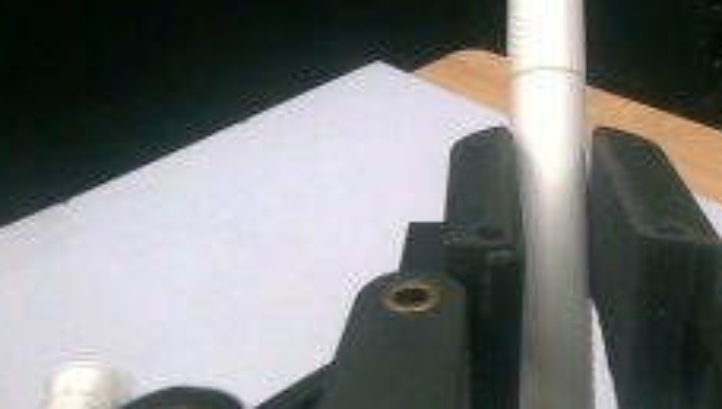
> Give me the direct distance from the spot at pixel (403, 80) to the spot at pixel (207, 49). (in meters) Number only.
0.353
> Give me the direct distance from the spot at pixel (647, 20) to the spot at pixel (147, 369). (in meters) Number only.
1.437
> Give me the direct distance from the spot at pixel (682, 271) to the spot at pixel (688, 112). (in meters) Number only.
1.661
> Compare the depth of the spot at pixel (682, 271) and the spot at pixel (688, 112); which is closer to the camera?
spot at pixel (682, 271)
> How far is the spot at pixel (207, 49) from me, looking through this camera in meters? Number only.
0.812
